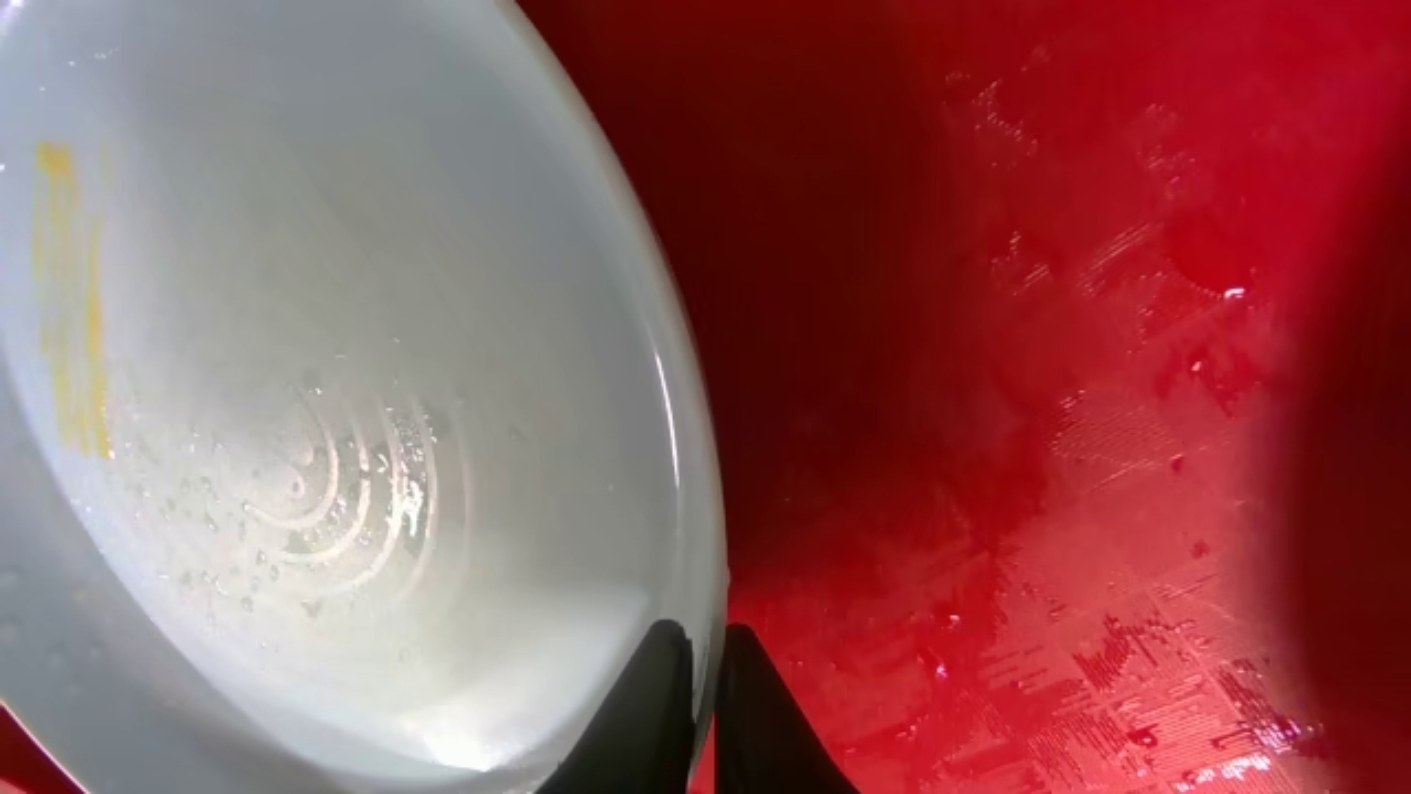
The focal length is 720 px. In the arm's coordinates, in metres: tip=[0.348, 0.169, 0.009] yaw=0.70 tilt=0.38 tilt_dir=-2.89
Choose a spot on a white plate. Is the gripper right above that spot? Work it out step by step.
White plate: at (360, 492)
Spot straight below the gripper: (727, 606)
Gap right in the image ≈ -0.066 m
Gap up in the image ≈ 0.010 m
Image right, in the arm's axes = (cos(yaw), sin(yaw)) = (cos(0.70), sin(0.70)) = (0.765, 0.644)
Image up, in the arm's axes = (-sin(yaw), cos(yaw)) = (-0.644, 0.765)
Move = gap right × image right + gap up × image up = -0.066 × (0.765, 0.644) + 0.010 × (-0.644, 0.765) = (-0.057, -0.035) m
Target = tip + move = (0.348, 0.169) + (-0.057, -0.035) = (0.291, 0.134) m
Distance to move = √((-0.057)² + (-0.035)²) = 0.067 m
Lined up (within 0.02 m)? 0.067 ≥ 0.02, so no
